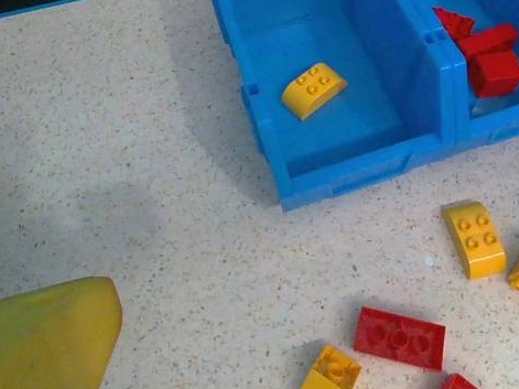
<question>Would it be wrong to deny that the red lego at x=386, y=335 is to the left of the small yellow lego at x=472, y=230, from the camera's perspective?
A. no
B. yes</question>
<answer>B. yes</answer>
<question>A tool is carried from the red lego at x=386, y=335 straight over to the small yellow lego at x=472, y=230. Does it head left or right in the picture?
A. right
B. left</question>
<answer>A. right</answer>
